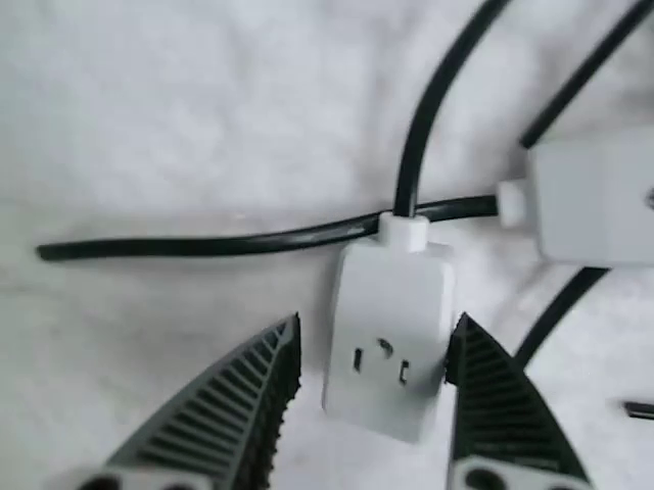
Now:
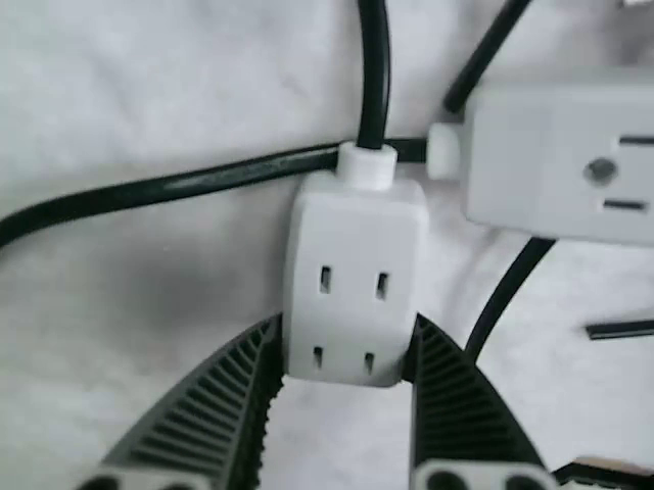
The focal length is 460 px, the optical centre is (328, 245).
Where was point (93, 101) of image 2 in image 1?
[213, 57]
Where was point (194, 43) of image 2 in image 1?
[309, 30]
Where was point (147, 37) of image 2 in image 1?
[274, 15]
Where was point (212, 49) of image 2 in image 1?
[322, 38]
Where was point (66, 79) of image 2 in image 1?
[199, 33]
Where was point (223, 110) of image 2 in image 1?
[314, 92]
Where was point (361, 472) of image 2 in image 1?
out of view
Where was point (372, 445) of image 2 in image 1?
out of view
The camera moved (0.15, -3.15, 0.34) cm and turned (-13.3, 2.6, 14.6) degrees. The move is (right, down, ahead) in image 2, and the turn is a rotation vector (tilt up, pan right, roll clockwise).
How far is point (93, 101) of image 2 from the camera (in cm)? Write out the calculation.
Match in image 1: (213, 57)
Lens distortion: small
Without the rotation = (213, 57) rotated by (13.3, -2.6, -14.6) degrees = (109, -41)
Disparity in y = -41 - 101 = -142 px
Pixels from centre = -41 - 245 = -286 px
Depth = (focal length * move down - pixels from centre * move ahead) / disparity = (460 * (-3.15) - (-286) * 0.34) / (-142) = (-1449 - (-97.24)) / (-142) = -1351.76 / (-142) = 9.5 cm
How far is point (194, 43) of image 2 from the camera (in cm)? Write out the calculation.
Match in image 1: (309, 30)
Lens distortion: small
Without the rotation = (309, 30) rotated by (13.3, -2.6, -14.6) degrees = (206, -102)
Disparity in y = -102 - 43 = -145 px
Pixels from centre = -102 - 245 = -347 px
Depth = (focal length * move down - pixels from centre * move ahead) / disparity = (460 * (-3.15) - (-347) * 0.34) / (-145) = (-1449 - (-117.98)) / (-145) = -1331.02 / (-145) = 9.2 cm
